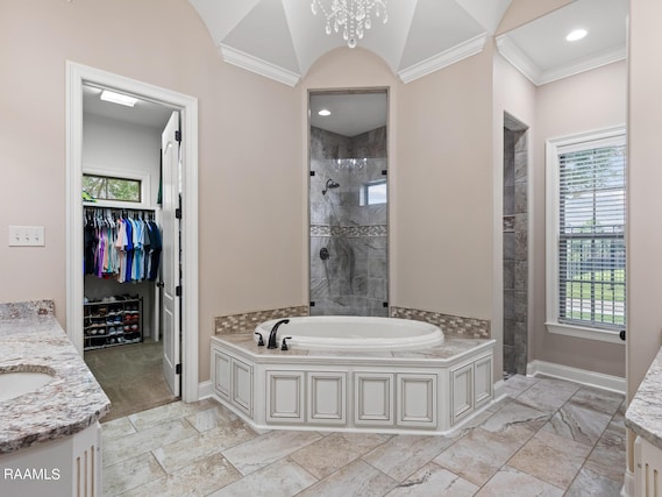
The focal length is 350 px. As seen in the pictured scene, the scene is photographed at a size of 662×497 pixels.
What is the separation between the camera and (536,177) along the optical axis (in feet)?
11.5

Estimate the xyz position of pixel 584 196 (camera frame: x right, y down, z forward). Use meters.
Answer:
(2.34, -0.48, 3.28)

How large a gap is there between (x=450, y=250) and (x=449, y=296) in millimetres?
393

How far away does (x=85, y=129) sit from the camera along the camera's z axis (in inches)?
173

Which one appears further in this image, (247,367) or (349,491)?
(247,367)

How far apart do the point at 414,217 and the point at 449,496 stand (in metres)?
2.20

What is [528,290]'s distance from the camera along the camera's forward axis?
11.3 ft

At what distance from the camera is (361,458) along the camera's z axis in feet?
6.76

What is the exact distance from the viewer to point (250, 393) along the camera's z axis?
2.46 m

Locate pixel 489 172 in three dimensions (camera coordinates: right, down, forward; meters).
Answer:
(1.26, -0.60, 2.83)

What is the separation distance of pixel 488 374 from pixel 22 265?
323cm

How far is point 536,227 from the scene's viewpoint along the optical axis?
11.6 ft

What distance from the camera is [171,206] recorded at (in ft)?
9.94

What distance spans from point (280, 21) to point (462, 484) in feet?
11.3

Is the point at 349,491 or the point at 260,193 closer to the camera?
the point at 349,491

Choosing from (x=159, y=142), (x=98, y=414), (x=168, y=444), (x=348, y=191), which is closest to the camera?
(x=98, y=414)

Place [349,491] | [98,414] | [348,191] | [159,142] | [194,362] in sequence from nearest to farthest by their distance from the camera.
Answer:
[98,414] → [349,491] → [194,362] → [348,191] → [159,142]

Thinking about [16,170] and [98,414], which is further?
[16,170]

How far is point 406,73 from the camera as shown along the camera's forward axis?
3.34 m

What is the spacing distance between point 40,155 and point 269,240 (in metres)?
1.72

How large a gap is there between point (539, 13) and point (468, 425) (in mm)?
3049

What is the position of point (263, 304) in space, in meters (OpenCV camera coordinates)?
(-0.62, 0.51, 3.24)

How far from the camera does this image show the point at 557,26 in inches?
110
